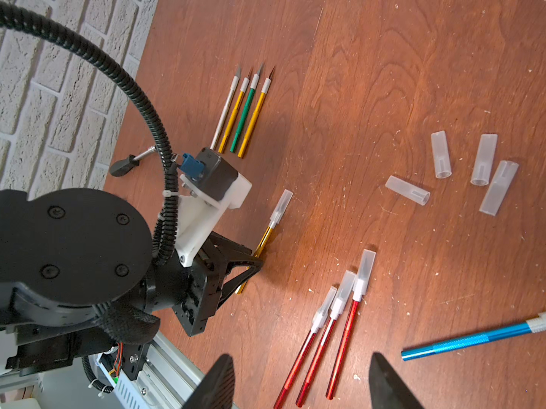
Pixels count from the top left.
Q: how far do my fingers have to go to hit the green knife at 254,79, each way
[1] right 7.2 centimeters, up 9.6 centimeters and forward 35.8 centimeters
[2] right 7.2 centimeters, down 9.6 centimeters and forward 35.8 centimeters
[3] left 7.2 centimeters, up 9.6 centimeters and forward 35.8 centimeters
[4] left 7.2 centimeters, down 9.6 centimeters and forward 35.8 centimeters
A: [3] left 7.2 centimeters, up 9.6 centimeters and forward 35.8 centimeters
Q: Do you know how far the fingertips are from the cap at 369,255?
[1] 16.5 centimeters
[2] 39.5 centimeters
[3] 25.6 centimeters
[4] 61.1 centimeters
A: [1] 16.5 centimeters
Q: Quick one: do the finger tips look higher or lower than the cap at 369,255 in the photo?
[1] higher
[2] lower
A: [2] lower
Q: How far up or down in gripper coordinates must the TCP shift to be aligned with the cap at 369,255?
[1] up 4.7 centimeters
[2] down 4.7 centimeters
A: [2] down 4.7 centimeters
